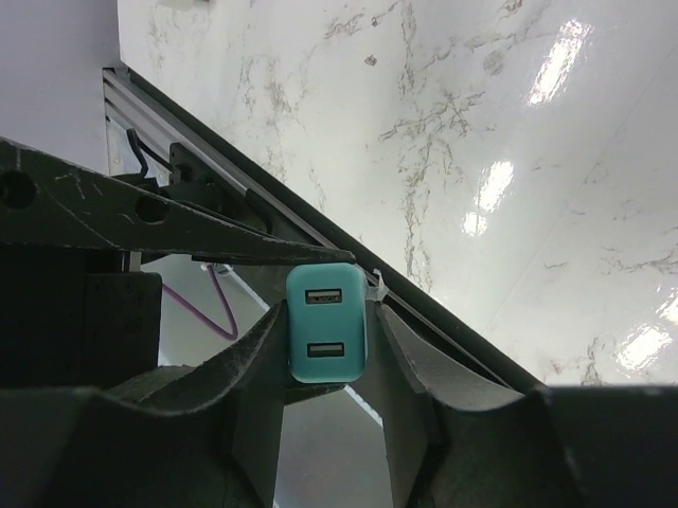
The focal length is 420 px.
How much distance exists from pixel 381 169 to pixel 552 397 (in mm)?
300

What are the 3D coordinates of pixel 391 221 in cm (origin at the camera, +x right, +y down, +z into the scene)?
(4.3, -2.7, 33.2)

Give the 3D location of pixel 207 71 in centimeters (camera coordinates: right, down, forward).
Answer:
(-13.9, -19.6, 44.0)

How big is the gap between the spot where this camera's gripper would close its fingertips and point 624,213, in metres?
0.179

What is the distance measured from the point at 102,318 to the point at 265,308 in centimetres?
36.2

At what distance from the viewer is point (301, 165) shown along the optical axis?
15.11 inches

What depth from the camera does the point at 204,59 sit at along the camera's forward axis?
0.437 metres

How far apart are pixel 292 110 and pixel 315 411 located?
0.336m

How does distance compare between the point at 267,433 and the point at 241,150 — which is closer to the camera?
the point at 267,433

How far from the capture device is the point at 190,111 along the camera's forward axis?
1.600ft

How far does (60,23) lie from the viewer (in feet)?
1.788

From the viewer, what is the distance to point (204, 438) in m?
0.056

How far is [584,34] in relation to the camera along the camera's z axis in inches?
8.30

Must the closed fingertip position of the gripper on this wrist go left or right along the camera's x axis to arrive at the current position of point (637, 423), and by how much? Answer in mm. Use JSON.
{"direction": "right", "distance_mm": 25}

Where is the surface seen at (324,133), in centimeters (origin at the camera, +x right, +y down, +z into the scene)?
(-1.1, -10.3, 35.3)

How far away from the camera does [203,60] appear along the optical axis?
43.8cm

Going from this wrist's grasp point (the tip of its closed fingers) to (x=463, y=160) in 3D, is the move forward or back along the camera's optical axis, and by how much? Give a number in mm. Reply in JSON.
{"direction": "forward", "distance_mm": 127}

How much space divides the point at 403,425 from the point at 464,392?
21 millimetres

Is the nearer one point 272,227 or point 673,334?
point 673,334

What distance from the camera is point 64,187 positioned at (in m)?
0.095

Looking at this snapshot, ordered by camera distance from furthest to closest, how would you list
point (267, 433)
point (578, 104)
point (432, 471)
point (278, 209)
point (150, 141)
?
point (150, 141)
point (278, 209)
point (578, 104)
point (267, 433)
point (432, 471)

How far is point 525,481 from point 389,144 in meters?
0.294

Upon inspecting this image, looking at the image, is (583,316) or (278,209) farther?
(278,209)

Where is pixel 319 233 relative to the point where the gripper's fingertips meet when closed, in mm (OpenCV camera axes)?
(-15, -42, 253)

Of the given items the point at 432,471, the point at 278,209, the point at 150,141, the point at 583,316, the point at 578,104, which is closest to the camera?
the point at 432,471

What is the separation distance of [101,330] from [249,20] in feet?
1.104

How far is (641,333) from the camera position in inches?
9.20
